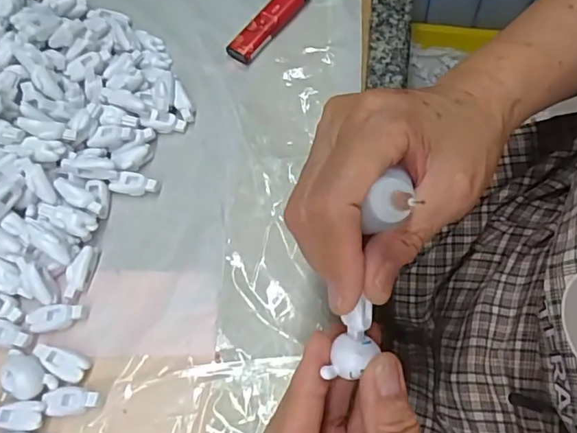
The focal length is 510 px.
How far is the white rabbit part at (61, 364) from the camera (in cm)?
25.6
